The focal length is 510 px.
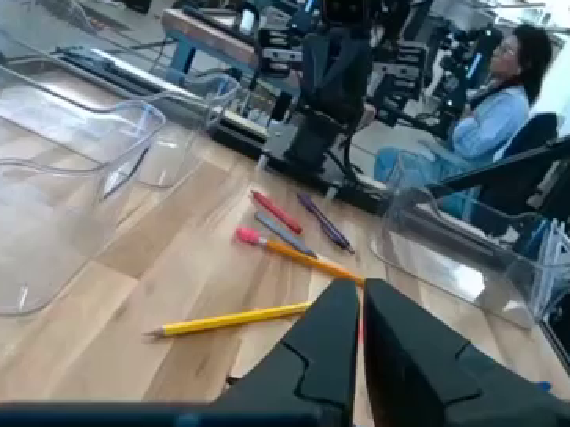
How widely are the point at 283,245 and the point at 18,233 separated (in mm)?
245

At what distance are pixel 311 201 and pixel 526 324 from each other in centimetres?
31.2

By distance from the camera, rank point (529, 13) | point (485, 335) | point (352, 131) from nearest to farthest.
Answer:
point (485, 335) → point (352, 131) → point (529, 13)

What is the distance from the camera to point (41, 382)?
278 mm

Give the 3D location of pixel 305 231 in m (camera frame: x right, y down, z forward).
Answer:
(0.025, 0.021, 0.580)

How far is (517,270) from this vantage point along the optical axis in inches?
25.87

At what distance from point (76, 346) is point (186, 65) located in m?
1.571

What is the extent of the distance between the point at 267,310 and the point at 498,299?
368 mm

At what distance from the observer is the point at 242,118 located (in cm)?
80.6

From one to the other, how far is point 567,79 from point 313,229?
4.325 m

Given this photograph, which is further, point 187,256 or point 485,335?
point 485,335

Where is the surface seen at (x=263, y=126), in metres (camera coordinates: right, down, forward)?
(-0.035, -0.147, 0.866)

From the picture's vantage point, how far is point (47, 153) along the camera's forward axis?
1.603 ft

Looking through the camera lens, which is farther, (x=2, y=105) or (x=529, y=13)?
(x=529, y=13)

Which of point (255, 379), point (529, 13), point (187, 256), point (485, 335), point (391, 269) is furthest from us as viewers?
point (529, 13)

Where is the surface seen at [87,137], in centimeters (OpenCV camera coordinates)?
(-20.8, -8.1, 55.4)

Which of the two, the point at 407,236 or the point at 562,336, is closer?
the point at 407,236

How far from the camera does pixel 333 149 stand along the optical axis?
2.442 feet

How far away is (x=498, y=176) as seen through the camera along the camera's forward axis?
2.374ft

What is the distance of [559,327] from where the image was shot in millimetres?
748

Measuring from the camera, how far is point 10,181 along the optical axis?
425mm

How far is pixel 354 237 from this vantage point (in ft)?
2.053

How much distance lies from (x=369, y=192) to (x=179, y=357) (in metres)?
0.458
